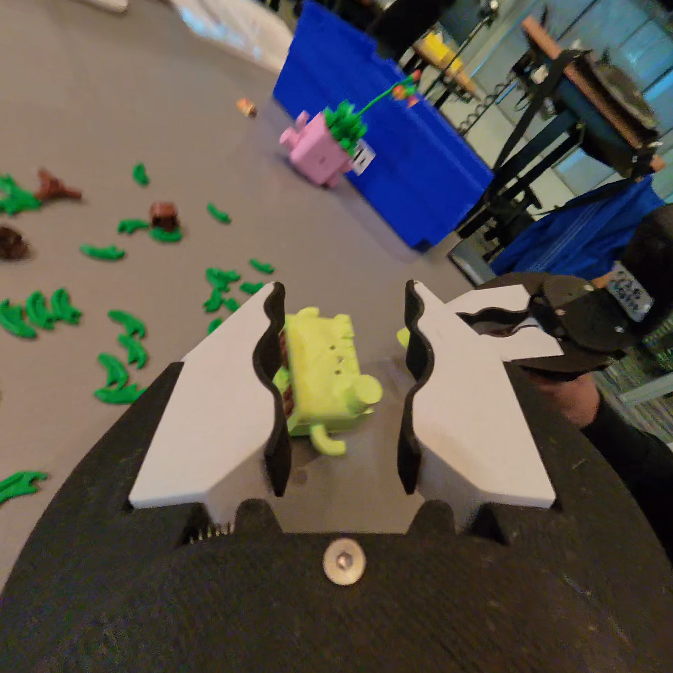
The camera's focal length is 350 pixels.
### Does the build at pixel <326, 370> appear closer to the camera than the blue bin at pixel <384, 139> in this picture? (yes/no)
Yes

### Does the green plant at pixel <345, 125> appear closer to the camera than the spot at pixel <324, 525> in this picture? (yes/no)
No

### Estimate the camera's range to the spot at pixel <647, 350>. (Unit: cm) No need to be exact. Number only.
455

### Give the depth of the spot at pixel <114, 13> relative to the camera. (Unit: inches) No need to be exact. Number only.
13

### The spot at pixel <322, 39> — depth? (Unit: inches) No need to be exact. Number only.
15

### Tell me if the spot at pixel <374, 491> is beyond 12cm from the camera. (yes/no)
Yes

